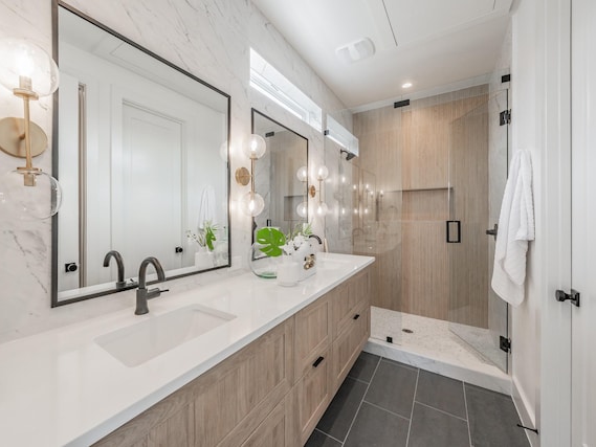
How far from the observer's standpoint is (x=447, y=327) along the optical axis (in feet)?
9.29

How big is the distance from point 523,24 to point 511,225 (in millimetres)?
1298

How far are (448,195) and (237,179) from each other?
245 centimetres

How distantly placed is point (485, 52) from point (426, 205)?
1.56 meters

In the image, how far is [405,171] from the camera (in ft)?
10.6

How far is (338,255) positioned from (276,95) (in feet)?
5.23

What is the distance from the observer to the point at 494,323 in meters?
2.38

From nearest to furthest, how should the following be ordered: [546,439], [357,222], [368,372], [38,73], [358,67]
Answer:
[38,73] → [546,439] → [368,372] → [358,67] → [357,222]

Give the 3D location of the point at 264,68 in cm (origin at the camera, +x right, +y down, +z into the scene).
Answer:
(-27, -122, 195)

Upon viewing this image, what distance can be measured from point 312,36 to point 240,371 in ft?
7.91

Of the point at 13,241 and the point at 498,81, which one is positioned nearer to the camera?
the point at 13,241

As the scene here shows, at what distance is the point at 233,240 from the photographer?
1629mm

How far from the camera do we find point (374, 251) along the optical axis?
116 inches

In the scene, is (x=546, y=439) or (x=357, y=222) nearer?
(x=546, y=439)

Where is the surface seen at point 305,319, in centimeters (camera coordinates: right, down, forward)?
(3, 48, 126)

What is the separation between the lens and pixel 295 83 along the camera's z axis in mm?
2252

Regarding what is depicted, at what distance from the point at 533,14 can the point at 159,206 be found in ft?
7.34

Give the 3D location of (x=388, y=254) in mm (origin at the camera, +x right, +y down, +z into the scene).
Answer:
(1031, 364, 2968)

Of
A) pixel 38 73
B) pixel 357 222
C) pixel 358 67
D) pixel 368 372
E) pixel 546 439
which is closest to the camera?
pixel 38 73

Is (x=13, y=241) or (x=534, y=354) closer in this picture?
(x=13, y=241)

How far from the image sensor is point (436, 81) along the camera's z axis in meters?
2.82

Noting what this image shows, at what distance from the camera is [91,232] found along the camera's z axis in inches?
38.2

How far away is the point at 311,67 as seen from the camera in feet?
8.24
